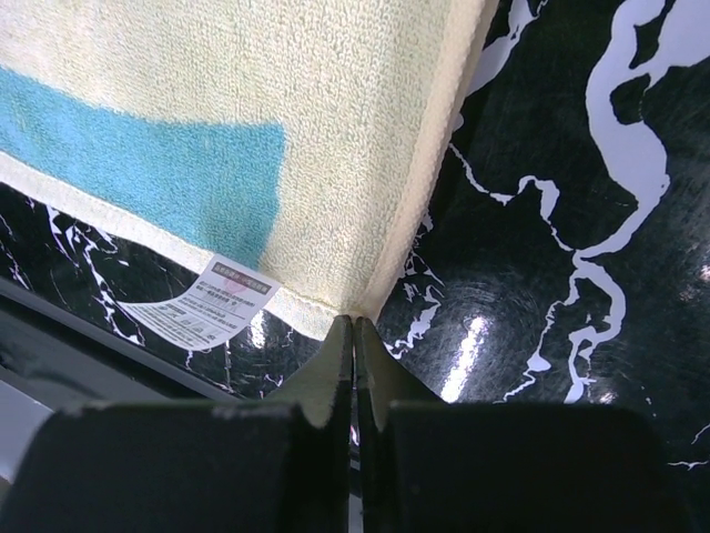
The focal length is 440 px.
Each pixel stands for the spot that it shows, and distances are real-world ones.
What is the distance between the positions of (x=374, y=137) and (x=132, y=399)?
276 millimetres

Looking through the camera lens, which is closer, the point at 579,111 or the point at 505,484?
the point at 505,484

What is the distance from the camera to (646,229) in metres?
0.11

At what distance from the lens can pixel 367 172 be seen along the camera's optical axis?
0.402 ft

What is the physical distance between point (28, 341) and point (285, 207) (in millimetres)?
297

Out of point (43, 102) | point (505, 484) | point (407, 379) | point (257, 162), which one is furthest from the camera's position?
point (43, 102)

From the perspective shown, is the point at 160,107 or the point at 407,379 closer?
the point at 407,379

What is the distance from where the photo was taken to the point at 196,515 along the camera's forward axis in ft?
0.10

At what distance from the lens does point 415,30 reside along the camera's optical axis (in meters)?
0.10

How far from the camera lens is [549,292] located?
0.13 m

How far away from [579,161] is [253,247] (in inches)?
4.22

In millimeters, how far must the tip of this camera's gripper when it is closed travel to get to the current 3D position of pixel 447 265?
38

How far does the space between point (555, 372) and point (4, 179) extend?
0.24 m

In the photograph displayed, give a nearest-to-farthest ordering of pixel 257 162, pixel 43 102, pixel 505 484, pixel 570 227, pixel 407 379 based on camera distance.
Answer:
pixel 505 484 < pixel 407 379 < pixel 570 227 < pixel 257 162 < pixel 43 102

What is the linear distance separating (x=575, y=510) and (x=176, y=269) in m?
0.19

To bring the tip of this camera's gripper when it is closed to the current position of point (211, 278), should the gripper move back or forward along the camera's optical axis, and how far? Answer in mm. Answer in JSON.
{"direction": "forward", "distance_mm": 27}

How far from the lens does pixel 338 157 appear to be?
124 mm

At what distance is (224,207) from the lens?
15.3 cm

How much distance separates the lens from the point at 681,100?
0.294 ft

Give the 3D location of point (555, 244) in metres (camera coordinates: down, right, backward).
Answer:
(-0.007, 0.053, -0.118)

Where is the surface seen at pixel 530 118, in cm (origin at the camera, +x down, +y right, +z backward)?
(-3.7, 4.1, -10.4)

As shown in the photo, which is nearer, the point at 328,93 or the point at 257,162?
the point at 328,93

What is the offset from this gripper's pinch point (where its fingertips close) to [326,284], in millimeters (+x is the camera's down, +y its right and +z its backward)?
(-15, -10, -1)

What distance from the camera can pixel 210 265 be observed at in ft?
0.56

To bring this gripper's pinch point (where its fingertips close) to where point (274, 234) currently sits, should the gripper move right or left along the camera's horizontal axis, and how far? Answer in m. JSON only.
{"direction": "left", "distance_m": 0.027}

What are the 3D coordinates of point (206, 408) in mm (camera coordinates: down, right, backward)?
(11, -12, -34)
